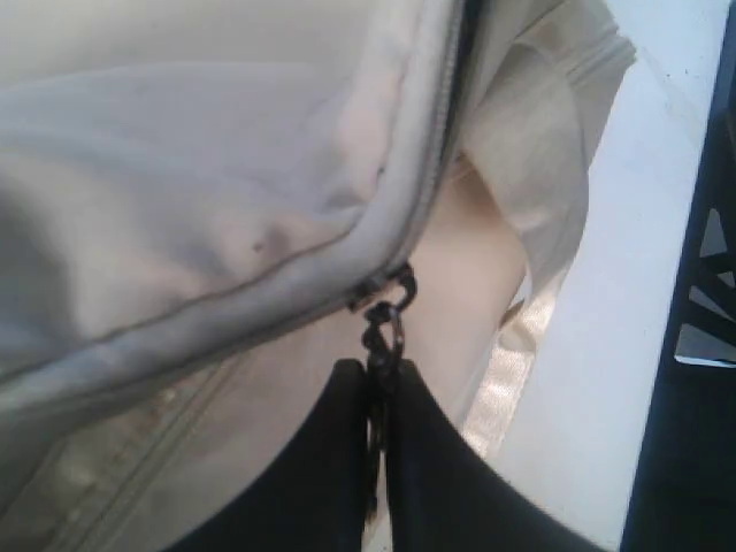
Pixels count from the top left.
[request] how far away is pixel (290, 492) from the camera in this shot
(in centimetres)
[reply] 7.1 cm
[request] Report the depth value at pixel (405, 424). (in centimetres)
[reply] 8.9 cm
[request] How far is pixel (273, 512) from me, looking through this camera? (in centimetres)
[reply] 6.6 cm
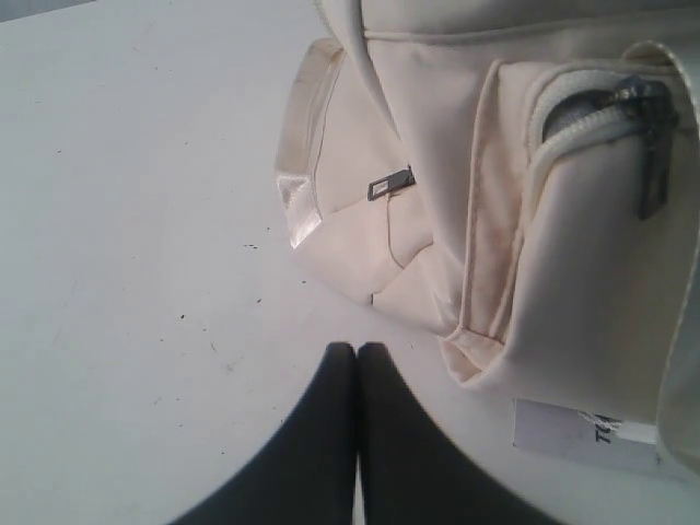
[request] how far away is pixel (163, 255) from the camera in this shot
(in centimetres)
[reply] 32.4 cm
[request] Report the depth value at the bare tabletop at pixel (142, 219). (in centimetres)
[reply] 35.0 cm
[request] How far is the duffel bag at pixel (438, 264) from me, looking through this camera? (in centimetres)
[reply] 18.1 cm
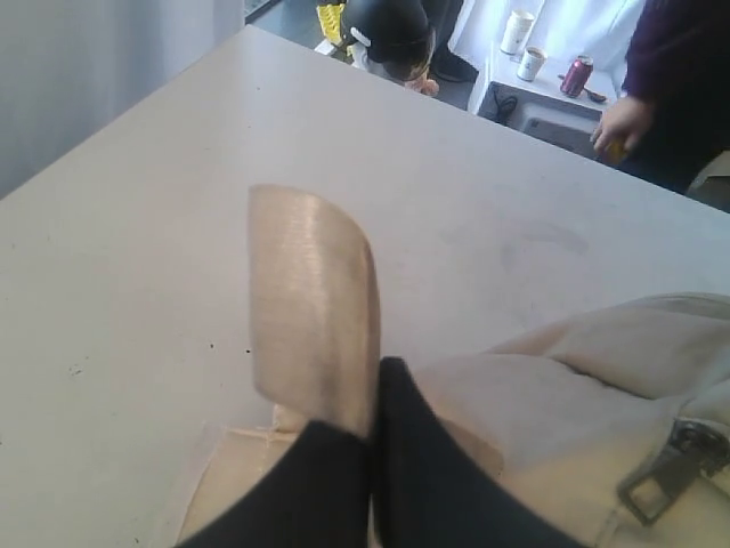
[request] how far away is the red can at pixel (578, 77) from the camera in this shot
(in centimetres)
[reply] 233.6 cm
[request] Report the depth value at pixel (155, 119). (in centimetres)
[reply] 54.9 cm
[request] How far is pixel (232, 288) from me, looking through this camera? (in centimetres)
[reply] 41.7 cm
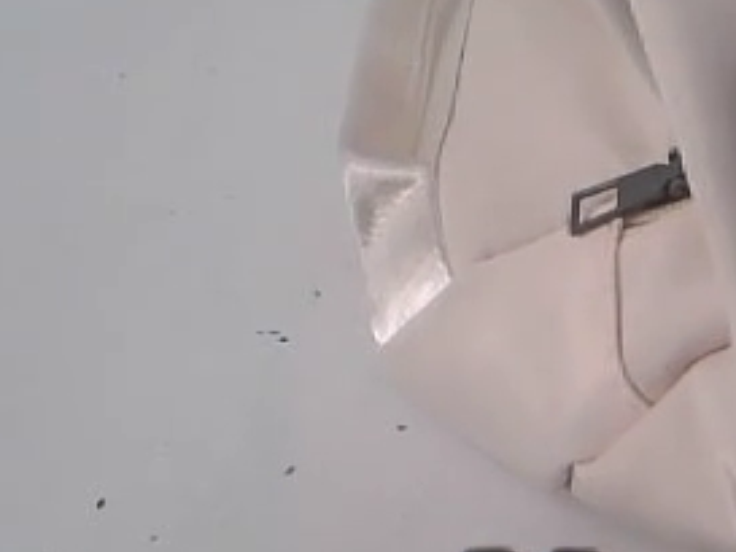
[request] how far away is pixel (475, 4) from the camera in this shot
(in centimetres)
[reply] 31.6 cm
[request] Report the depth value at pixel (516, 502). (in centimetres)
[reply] 27.0 cm
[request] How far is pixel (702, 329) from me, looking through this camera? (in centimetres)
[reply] 19.8 cm
